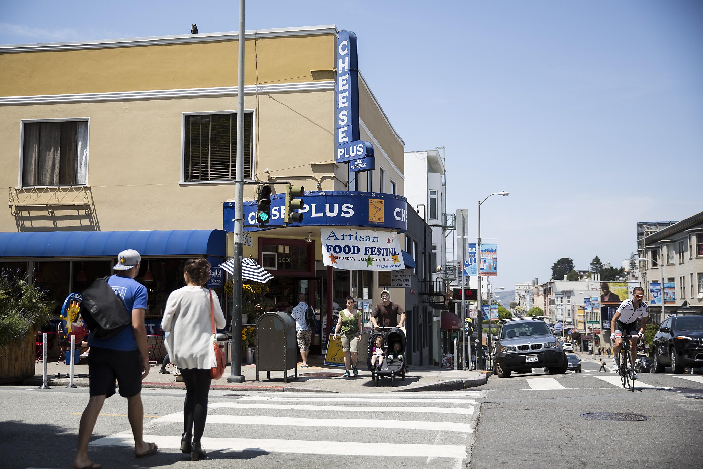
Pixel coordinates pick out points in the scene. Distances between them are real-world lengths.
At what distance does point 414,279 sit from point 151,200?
1449 centimetres

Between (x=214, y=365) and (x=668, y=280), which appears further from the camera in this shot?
(x=668, y=280)

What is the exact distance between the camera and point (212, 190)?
18.5m

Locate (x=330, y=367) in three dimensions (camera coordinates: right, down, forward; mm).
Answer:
(-522, 3347, 16344)

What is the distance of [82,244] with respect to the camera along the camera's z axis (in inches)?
713

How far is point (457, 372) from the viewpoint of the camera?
16.3m

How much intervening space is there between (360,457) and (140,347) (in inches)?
87.9

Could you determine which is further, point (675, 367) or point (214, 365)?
point (675, 367)

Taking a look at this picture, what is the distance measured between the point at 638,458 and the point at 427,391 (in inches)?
289

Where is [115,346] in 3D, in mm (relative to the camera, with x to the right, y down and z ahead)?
(-2055, 976, 5656)

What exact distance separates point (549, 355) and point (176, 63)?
1333 cm

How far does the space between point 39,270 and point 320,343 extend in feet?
28.2

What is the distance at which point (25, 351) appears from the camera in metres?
13.5

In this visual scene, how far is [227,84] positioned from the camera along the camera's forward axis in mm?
18750

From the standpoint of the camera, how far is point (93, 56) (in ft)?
64.1

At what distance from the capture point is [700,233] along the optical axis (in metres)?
50.8

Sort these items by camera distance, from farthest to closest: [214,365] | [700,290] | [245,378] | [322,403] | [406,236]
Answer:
[700,290]
[406,236]
[245,378]
[322,403]
[214,365]

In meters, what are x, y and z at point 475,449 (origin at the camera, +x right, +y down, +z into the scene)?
(1.23, 2.12, 6.40)

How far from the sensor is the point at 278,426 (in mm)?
7688

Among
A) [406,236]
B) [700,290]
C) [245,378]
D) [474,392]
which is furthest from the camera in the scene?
[700,290]

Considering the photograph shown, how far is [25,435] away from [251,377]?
25.0 ft

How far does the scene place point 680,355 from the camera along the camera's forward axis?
1566cm

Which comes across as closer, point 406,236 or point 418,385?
point 418,385
